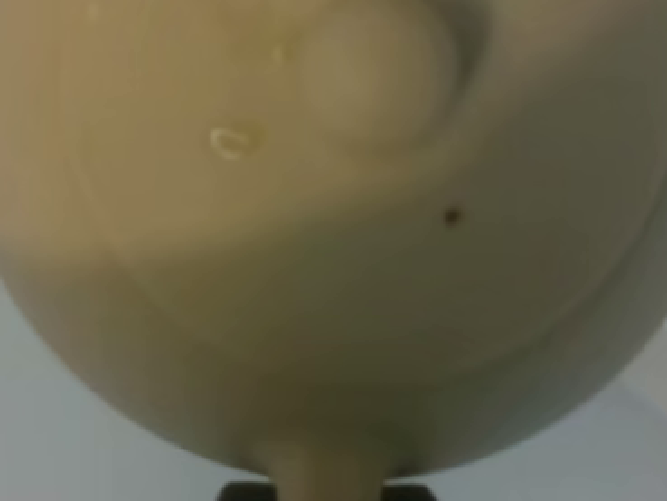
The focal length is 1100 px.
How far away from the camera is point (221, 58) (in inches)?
3.33

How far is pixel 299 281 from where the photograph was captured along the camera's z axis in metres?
0.087

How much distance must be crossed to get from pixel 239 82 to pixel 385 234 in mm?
17

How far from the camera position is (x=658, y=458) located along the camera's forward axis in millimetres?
322

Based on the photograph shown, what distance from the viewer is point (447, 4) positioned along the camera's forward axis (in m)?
0.086

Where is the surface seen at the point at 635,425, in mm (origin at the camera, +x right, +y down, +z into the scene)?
(86, 50, 321)

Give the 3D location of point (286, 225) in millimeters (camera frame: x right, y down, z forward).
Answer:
(-4, -2, 86)

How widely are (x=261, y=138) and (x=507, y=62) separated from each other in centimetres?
2.1

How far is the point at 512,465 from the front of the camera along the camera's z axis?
32.4 centimetres

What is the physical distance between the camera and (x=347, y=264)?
0.286 ft

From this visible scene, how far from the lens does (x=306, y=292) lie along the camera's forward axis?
8.7 cm

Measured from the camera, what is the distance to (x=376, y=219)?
8.7cm

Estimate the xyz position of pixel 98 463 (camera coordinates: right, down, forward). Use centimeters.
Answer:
(-7.3, 6.6, 34.1)

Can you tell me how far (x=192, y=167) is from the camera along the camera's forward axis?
0.086 metres
